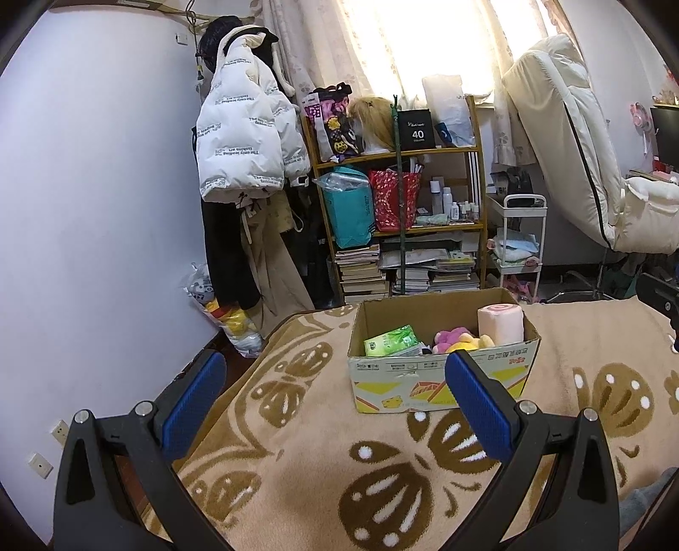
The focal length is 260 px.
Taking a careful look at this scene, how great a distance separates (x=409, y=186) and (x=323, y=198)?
349 millimetres

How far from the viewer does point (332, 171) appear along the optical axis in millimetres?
1010

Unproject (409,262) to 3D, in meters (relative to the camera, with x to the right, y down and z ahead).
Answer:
(0.318, -0.060, 1.110)

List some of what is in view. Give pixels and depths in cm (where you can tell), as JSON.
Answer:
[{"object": "pink roll-shaped plush", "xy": [501, 324], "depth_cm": 27.7}, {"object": "cardboard box", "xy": [441, 382]}, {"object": "green tissue pack", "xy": [391, 341], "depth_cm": 34.6}]

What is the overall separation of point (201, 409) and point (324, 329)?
0.493 meters

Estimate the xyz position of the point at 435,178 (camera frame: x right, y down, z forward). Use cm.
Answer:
(43.8, -43.1, 103.9)

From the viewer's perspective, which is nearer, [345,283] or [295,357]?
[295,357]

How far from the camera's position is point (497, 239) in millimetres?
922

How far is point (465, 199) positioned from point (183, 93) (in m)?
1.534

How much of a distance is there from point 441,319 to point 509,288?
0.913m

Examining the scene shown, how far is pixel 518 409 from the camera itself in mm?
61

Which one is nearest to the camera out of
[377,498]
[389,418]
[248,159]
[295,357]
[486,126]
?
[377,498]

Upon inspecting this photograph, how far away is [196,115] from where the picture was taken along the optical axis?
1.027 m

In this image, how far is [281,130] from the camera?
80.6cm

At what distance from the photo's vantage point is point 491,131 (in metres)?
0.966

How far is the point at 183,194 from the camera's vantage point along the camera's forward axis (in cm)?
101.8

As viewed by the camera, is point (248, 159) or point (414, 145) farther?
point (414, 145)

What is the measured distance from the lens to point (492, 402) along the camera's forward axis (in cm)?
6.8
